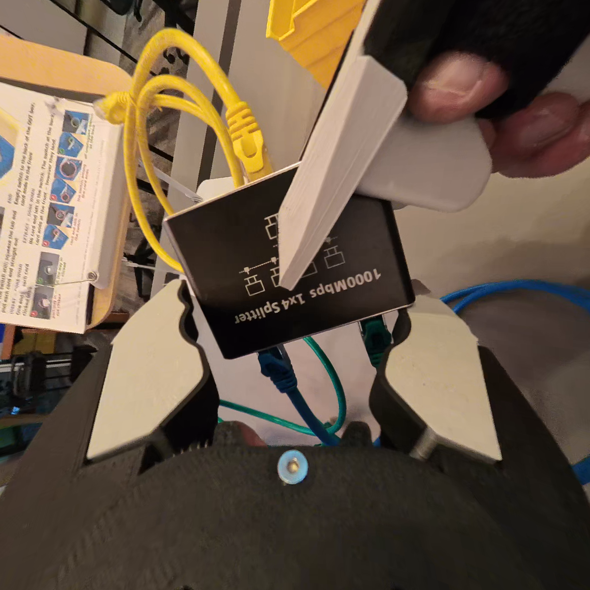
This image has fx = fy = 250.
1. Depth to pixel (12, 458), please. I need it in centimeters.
About 279.6 cm
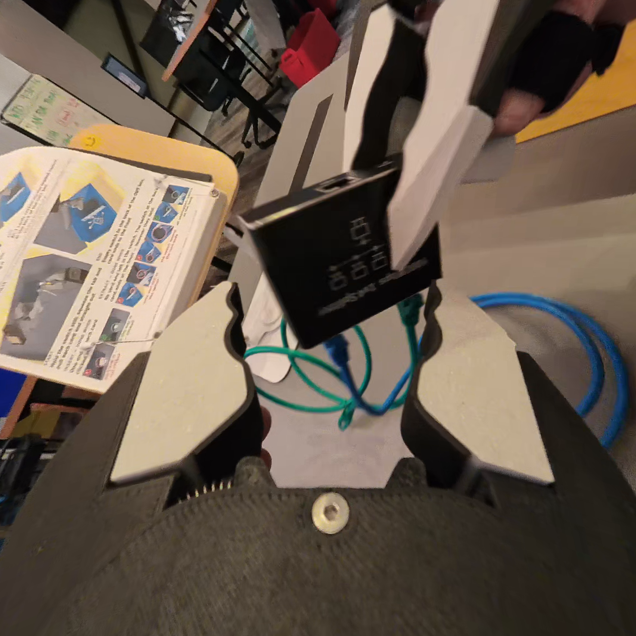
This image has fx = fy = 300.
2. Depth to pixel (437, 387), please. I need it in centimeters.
About 7.5 cm
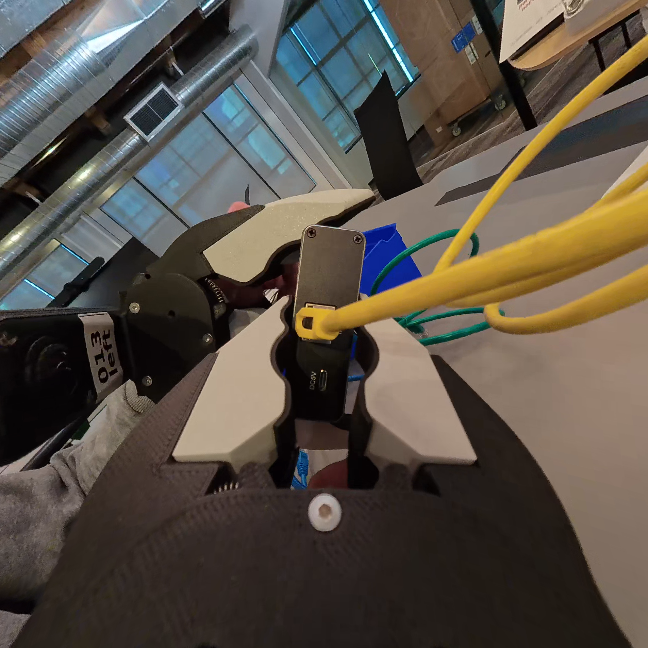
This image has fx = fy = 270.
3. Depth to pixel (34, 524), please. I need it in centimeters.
About 24.7 cm
